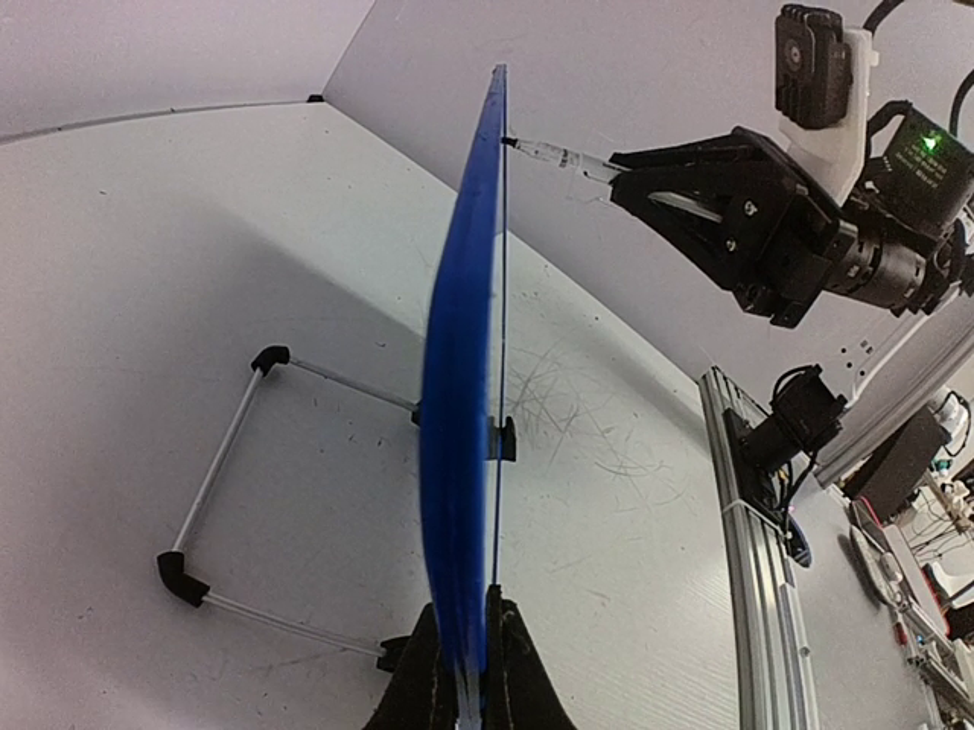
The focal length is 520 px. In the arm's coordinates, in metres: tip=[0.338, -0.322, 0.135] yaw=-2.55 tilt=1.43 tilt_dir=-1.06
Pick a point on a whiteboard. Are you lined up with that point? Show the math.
Whiteboard: pixel (458, 382)
Where the gripper would land if lowered vertically: (297, 728)
Offset right in the picture ≈ -0.034 m, after correcting for the viewing angle (in raw pixels, the point is right of the landing spot)
Offset up in the picture ≈ -0.006 m, after correcting for the viewing angle (in raw pixels, the point is above the landing spot)
Picture right, in the arm's axes = (cos(yaw), sin(yaw)) = (cos(-2.55), sin(-2.55)) = (-0.830, -0.558)
Picture up, in the arm's axes = (-sin(yaw), cos(yaw)) = (0.558, -0.830)
Move = offset right · picture right + offset up · picture up = -0.034 · (-0.830, -0.558) + (-0.006) · (0.558, -0.830) = (0.025, 0.024) m
New position = tip + move = (0.338, -0.322) + (0.025, 0.024) = (0.363, -0.298) m
Length of the move = √(0.025² + 0.024²) = 0.035 m
Lined up (within 0.02 m)? 0.035 ≥ 0.02, so no
